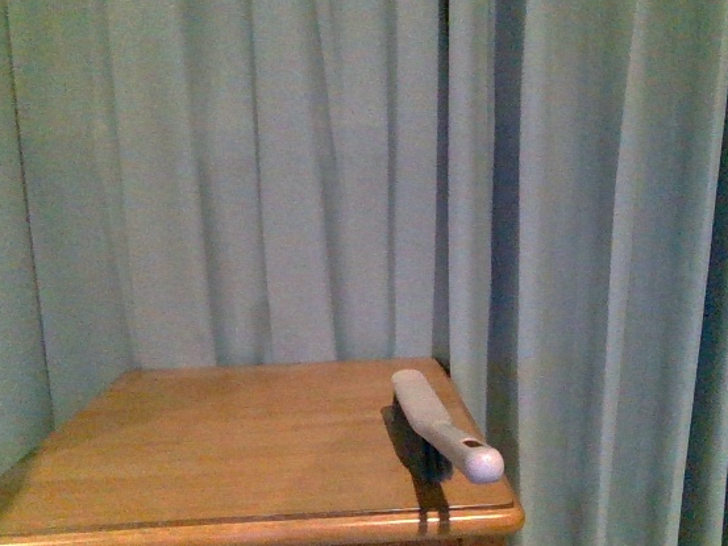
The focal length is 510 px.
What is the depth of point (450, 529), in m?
0.427
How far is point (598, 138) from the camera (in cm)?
80.6
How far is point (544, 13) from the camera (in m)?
0.759
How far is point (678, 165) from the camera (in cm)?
74.4
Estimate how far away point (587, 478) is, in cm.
84.1
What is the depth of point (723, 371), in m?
0.828
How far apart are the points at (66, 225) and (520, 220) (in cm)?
62.3
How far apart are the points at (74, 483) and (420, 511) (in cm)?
41.4
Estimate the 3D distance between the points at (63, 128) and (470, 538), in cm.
69.9
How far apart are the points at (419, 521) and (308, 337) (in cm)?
44.7
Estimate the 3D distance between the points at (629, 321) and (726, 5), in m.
0.444
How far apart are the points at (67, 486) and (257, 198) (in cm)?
44.0
